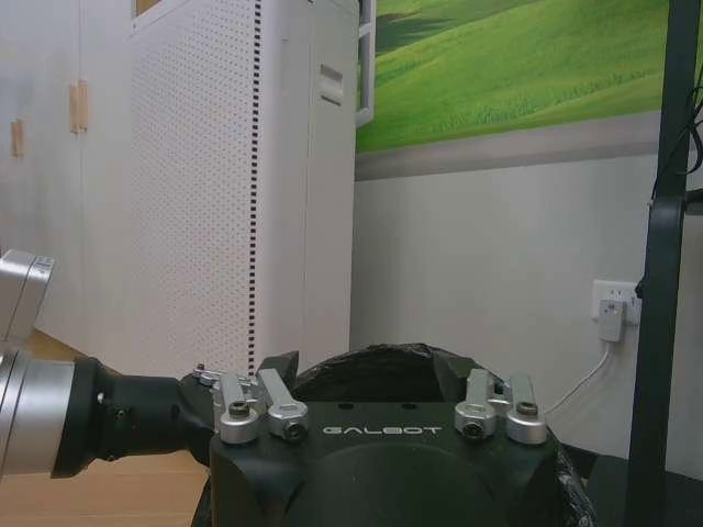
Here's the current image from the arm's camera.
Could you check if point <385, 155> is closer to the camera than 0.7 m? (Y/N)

N

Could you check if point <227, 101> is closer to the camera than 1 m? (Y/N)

Y

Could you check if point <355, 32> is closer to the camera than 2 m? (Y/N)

Y

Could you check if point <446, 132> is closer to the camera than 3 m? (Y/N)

Y

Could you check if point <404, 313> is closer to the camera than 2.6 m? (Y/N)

Y

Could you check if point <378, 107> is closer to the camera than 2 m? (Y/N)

Y

